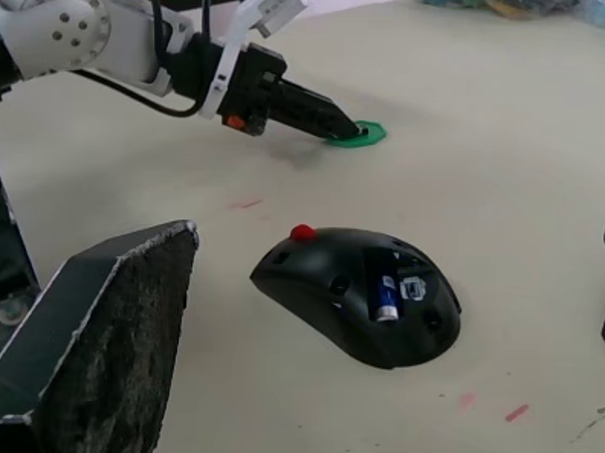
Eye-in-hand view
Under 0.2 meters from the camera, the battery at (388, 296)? No
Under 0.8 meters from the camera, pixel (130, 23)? Yes
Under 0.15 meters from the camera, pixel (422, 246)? No
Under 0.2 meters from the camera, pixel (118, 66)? No
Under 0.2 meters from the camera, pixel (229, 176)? No
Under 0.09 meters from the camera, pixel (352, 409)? No
